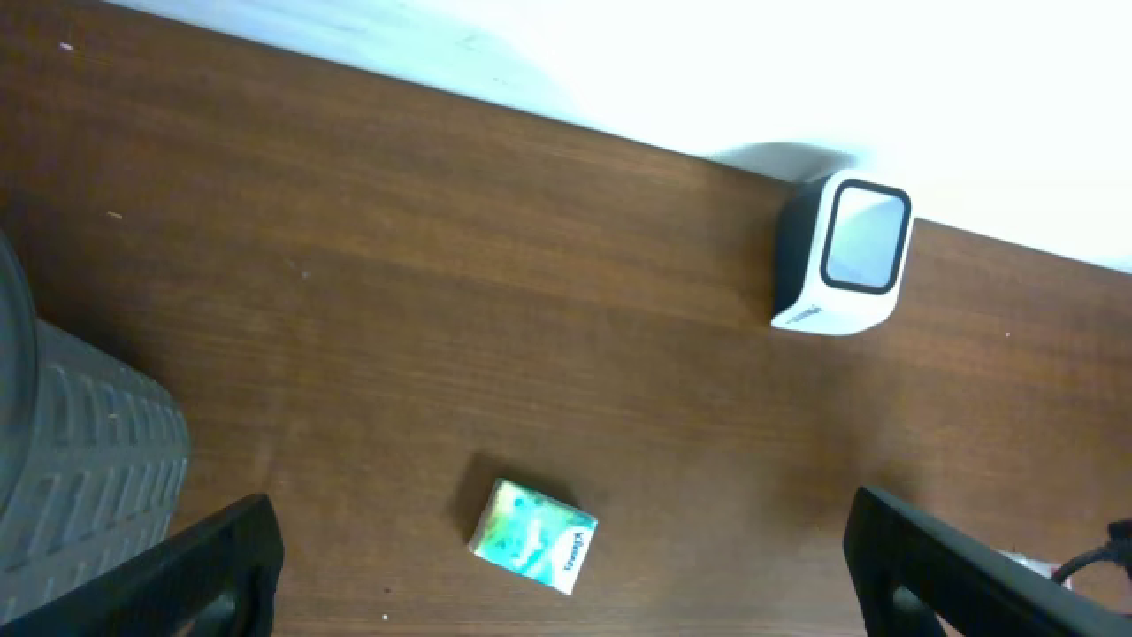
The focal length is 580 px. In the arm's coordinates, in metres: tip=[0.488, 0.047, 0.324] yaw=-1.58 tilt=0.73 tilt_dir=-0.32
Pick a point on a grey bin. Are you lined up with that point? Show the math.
Grey bin: pixel (92, 422)
Spot straight below the gripper: (440, 467)
Error right in the image ≈ -0.144 m
Error up in the image ≈ 0.021 m
Image right, in the arm's axes = (cos(yaw), sin(yaw)) = (cos(-1.58), sin(-1.58)) = (-0.009, -1.000)
Image up, in the arm's axes = (-sin(yaw), cos(yaw)) = (1.000, -0.009)
Move = error right × image right + error up × image up = -0.144 × (-0.009, -1.000) + 0.021 × (1.000, -0.009) = (0.022, 0.144) m
Target = tip + move = (0.488, 0.047) + (0.022, 0.144) = (0.510, 0.191) m
Distance to move = √(0.022² + 0.144²) = 0.146 m
Lined up (within 0.02 m)? 0.146 ≥ 0.02, so no
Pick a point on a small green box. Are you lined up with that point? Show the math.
Small green box: pixel (533, 538)
Spot straight below the gripper: (440, 467)
Error right in the image ≈ 0.062 m
Error up in the image ≈ -0.045 m
Image right, in the arm's axes = (cos(yaw), sin(yaw)) = (cos(-1.58), sin(-1.58)) = (-0.009, -1.000)
Image up, in the arm's axes = (-sin(yaw), cos(yaw)) = (1.000, -0.009)
Move = error right × image right + error up × image up = 0.062 × (-0.009, -1.000) + (-0.045) × (1.000, -0.009) = (-0.046, -0.062) m
Target = tip + move = (0.488, 0.047) + (-0.046, -0.062) = (0.442, -0.015) m
Distance to move = √((-0.046)² + (-0.062)²) = 0.077 m
Lined up (within 0.02 m)? 0.077 ≥ 0.02, so no
